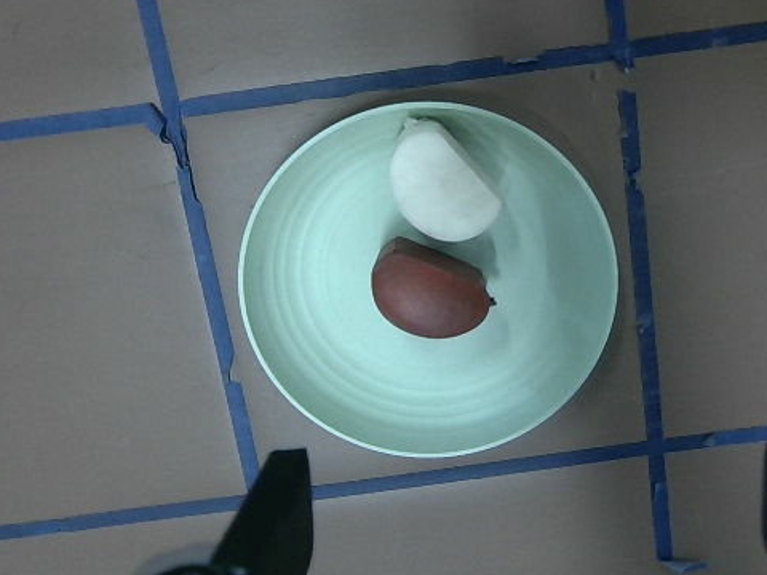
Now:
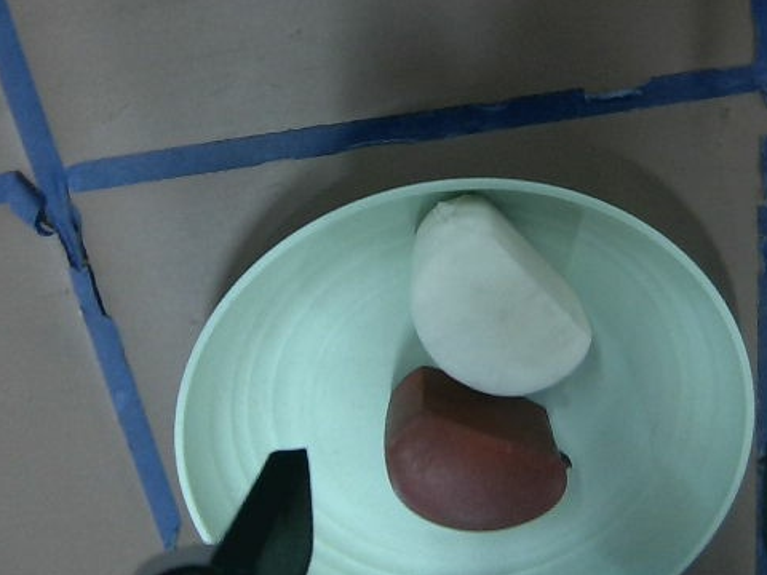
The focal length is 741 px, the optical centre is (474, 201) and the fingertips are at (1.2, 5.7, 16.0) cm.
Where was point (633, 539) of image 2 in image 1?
[547, 374]
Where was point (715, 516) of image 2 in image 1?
[598, 347]
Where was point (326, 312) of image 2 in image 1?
[338, 200]
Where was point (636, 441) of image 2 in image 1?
[546, 301]
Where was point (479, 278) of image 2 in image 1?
[428, 156]
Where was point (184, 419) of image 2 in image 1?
[245, 259]
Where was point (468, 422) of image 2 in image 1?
[425, 258]
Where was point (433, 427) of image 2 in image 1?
[401, 259]
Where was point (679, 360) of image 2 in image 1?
[570, 238]
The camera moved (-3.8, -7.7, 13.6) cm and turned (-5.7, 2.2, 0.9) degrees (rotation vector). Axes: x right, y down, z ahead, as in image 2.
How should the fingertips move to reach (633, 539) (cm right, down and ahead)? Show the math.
Match in image 1: (547, 374)
Lens distortion: small
With the camera's turn undone = (547, 374) rotated by (5.7, -2.2, -0.9) degrees = (519, 296)
Shift in y = 296 − 539 = -243 px
Pixels from centre = 296 − 201 = 95 px
Depth = (focal length × move down − pixels from centre × move ahead) / shift = (741 × (-7.7) − 95 × 13.6) / (-243) = (-5705.7 − 1292) / (-243) = -6997.7 / (-243) = 28.8 cm
Right of the camera = (x − centre x) × depth / focal length = (633 − 474) × 28.8 / 741 = 6.2 cm
Down from the camera = (y − centre y) × depth / focal length = (539 − 201) × 28.8 / 741 = 13.1 cm
Offset = (right, down, depth) − fingertips = (6.2, 13.1, 28.8) − (1.2, 5.7, 16.0) = (5.0, 7.4, 12.8) cm
Between the fingers? no
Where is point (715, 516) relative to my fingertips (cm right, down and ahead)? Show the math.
Match in image 1: (598, 347)
Lens distortion: small
With the camera's turn undone = (598, 347) rotated by (5.7, -2.2, -0.9) degrees = (569, 269)
Shift in y = 269 − 516 = -247 px
Pixels from centre = 269 − 201 = 68 px
Depth = (focal length × move down − pixels from centre × move ahead) / shift = (741 × (-7.7) − 68 × 13.6) / (-247) = (-5705.7 − 924.8) / (-247) = -6630.5 / (-247) = 26.8 cm
Right of the camera = (x − centre x) × depth / focal length = (715 − 474) × 26.8 / 741 = 8.7 cm
Down from the camera = (y − centre y) × depth / focal length = (516 − 201) × 26.8 / 741 = 11.4 cm
Offset = (right, down, depth) − fingertips = (8.7, 11.4, 26.8) − (1.2, 5.7, 16.0) = (7.5, 5.7, 10.8) cm
Between the fingers? no
